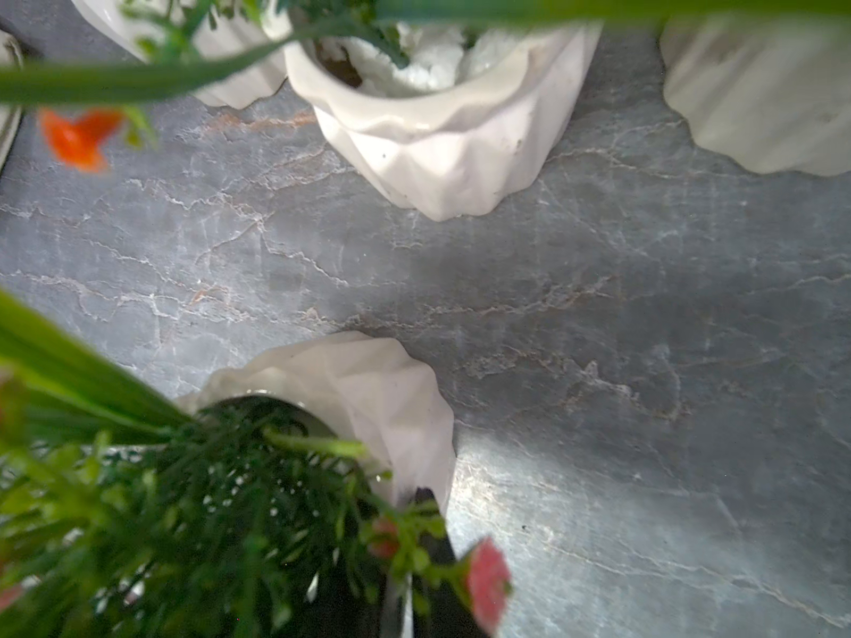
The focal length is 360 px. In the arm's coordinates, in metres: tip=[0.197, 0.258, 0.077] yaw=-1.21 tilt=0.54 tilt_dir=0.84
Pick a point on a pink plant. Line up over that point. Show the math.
Pink plant: at (489, 577)
Spot straight below the gripper: (433, 434)
Error right in the picture ≈ 0.025 m
Error up in the picture ≈ 0.007 m, ignoring height (the point only appears below the landing spot because of the viewpoint)
Picture right, in the arm's axes = (cos(yaw), sin(yaw)) = (cos(-1.21), sin(-1.21)) = (0.353, -0.936)
Picture up, in the arm's axes = (-sin(yaw), cos(yaw)) = (0.936, 0.353)
Move = error right × picture right + error up × picture up = 0.025 × (0.353, -0.936) + 0.007 × (0.936, 0.353) = (0.015, -0.021) m
New position = tip + move = (0.197, 0.258) + (0.015, -0.021) = (0.212, 0.237) m
Distance to move = √(0.015² + (-0.021)²) = 0.026 m
Lined up to begin with (within 0.02 m)? 0.026 ≥ 0.02, so no
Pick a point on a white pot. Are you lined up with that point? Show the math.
White pot: at (783, 94)
Spot straight below the gripper: (433, 434)
Error right in the picture ≈ 0.101 m
Error up in the picture ≈ 0.106 m
Picture right, in the arm's axes = (cos(yaw), sin(yaw)) = (cos(-1.21), sin(-1.21)) = (0.353, -0.936)
Picture up, in the arm's axes = (-sin(yaw), cos(yaw)) = (0.936, 0.353)
Move = error right × picture right + error up × picture up = 0.101 × (0.353, -0.936) + 0.106 × (0.936, 0.353) = (0.135, -0.057) m
New position = tip + move = (0.197, 0.258) + (0.135, -0.057) = (0.332, 0.201) m
Distance to move = √(0.135² + (-0.057)²) = 0.147 m
Lined up (within 0.02 m)? 0.147 ≥ 0.02, so no
